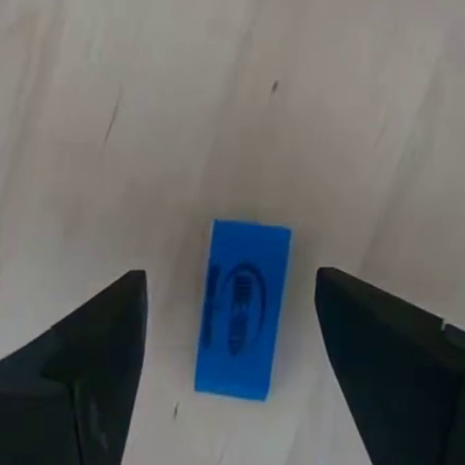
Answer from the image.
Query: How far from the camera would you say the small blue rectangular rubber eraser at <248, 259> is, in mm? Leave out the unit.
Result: 109
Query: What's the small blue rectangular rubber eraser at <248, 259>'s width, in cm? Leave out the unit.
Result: 1.9
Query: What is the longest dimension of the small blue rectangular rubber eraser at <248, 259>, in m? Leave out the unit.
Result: 0.046
